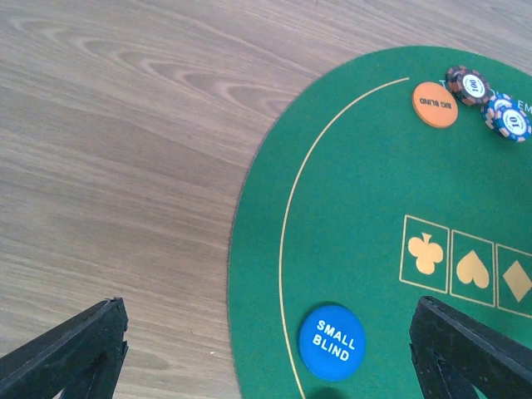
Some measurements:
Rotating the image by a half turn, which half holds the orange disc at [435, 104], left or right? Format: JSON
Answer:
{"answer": "left"}
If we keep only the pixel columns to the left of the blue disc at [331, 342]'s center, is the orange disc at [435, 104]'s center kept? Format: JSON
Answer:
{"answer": "no"}
